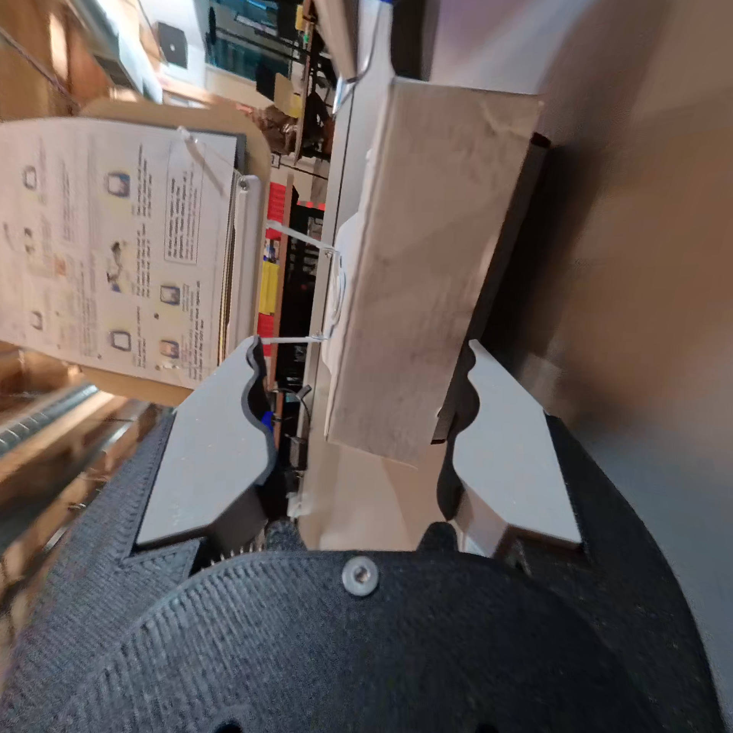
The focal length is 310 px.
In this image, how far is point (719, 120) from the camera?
82 millimetres

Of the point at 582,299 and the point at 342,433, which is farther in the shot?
the point at 342,433

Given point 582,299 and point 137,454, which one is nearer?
point 137,454

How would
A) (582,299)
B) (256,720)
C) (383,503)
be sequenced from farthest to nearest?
1. (383,503)
2. (582,299)
3. (256,720)

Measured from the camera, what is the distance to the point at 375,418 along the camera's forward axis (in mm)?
143

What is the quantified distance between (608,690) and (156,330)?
1.451ft

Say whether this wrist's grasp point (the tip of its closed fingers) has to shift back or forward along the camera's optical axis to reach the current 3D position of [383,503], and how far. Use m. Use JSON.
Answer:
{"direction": "forward", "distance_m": 0.107}

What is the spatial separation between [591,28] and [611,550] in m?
0.180

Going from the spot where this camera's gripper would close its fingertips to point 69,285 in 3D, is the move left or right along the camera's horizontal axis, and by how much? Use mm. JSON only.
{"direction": "left", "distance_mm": 370}

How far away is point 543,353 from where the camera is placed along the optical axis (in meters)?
0.126

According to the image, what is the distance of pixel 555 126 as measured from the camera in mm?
130

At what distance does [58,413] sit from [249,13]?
632.3 cm

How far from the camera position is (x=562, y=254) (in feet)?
0.397

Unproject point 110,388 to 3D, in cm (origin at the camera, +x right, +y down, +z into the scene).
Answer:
(-33.4, 2.9, 40.0)

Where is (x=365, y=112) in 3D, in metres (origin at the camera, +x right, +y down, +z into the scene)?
(-0.002, -0.360, 0.436)

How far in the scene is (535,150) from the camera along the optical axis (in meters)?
0.124

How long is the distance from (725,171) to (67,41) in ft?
21.406

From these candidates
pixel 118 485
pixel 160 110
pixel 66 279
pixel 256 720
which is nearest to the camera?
pixel 256 720

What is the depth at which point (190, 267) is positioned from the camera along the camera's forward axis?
34.7 centimetres

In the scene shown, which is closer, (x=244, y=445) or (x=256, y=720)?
(x=256, y=720)

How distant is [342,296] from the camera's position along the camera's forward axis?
1.417ft

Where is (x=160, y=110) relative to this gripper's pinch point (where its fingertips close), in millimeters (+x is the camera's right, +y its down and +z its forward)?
(-222, -261, 177)

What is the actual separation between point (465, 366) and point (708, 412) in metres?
0.067

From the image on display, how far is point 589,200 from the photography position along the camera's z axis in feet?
0.371

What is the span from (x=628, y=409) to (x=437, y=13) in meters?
0.174

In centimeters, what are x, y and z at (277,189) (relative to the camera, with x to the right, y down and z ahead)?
(-48.1, -95.8, 166.5)

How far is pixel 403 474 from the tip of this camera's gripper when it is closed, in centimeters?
12.7
